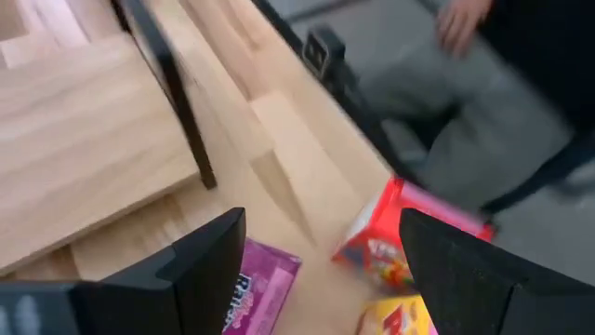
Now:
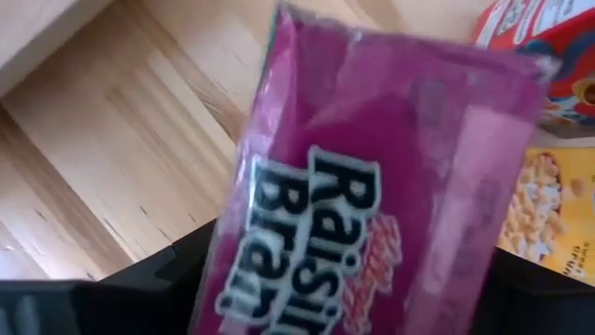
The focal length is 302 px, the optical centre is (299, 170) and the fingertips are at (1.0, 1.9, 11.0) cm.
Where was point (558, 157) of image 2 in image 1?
[377, 307]
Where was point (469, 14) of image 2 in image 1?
[346, 222]
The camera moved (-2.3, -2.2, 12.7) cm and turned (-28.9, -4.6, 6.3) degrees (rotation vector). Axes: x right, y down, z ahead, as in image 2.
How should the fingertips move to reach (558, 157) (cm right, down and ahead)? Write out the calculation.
Same point in image 1: (377, 307)
Lens distortion: small
Corrected for the turn = (377, 307) rotated by (28.9, 4.6, -6.3) degrees = (402, 138)
Disparity in x = 402 - 558 = -156 px
Pixels from centre = 402 - 299 = 103 px
Depth = (focal length * move right - pixels from centre * move ahead) / disparity = (302 * (-2.3) - 103 * 12.7) / (-156) = (-694.6 - 1308.1) / (-156) = -2002.7 / (-156) = 12.8 cm
Right of the camera = (x - centre x) * depth / focal length = (558 - 299) * 12.8 / 302 = 11.0 cm
Down from the camera = (y - centre y) * depth / focal length = (157 - 170) * 12.8 / 302 = -0.6 cm
From the fingertips = (right, down, depth) - fingertips = (11.0, -0.6, 12.8) - (1.0, 1.9, 11.0) = (10.0, -2.5, 1.8) cm
If I closed now, would that point be between the fingertips? no
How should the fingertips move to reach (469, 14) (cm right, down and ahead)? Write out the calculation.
Same point in image 1: (346, 222)
Lens distortion: small
Corrected for the turn = (346, 222) rotated by (28.9, 4.6, -6.3) degrees = (371, 58)
Disparity in x = 371 - 469 = -98 px
Pixels from centre = 371 - 299 = 72 px
Depth = (focal length * move right - pixels from centre * move ahead) / disparity = (302 * (-2.3) - 72 * 12.7) / (-98) = (-694.6 - 914.4) / (-98) = -1609 / (-98) = 16.4 cm
Right of the camera ≈ 9.4 cm
Down from the camera ≈ -8.6 cm
From the fingertips = (right, down, depth) - fingertips = (9.4, -8.6, 16.4) - (1.0, 1.9, 11.0) = (8.4, -10.5, 5.4) cm
If I closed now, would that point be between the fingertips? no
